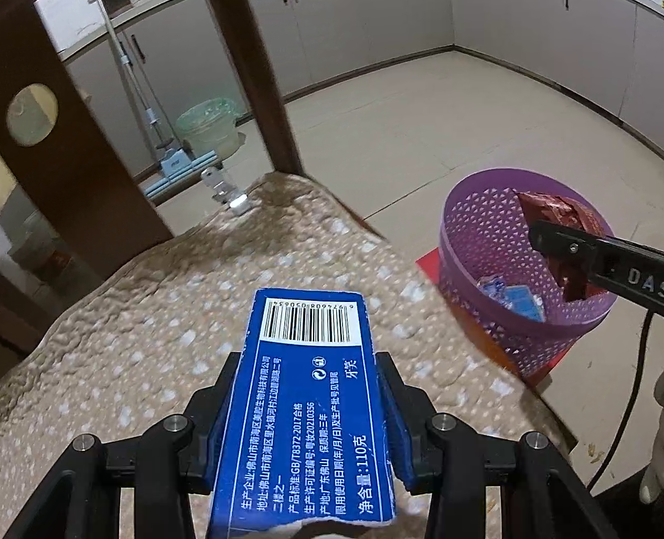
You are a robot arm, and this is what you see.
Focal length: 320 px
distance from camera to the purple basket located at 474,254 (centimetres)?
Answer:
It's roughly 41.8 cm from the lens.
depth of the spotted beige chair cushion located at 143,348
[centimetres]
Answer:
Maybe 25.5 cm.
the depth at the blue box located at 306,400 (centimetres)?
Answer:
The depth is 9.0 cm.
